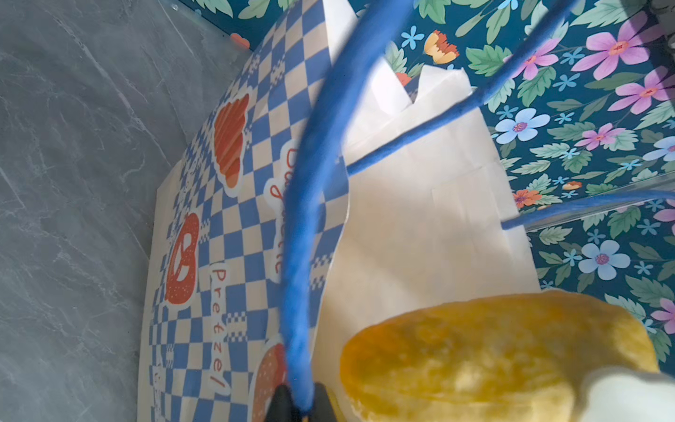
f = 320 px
Depth-wise, of pixel (x=537, y=194) and pixel (x=223, y=107), the nearer is pixel (x=223, y=107).
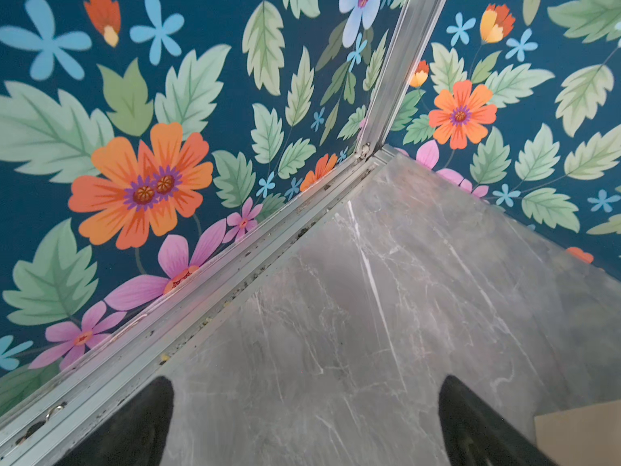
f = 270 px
Depth-wise, of pixel (x=418, y=34) and pixel (x=40, y=111), the nearer is pixel (x=40, y=111).
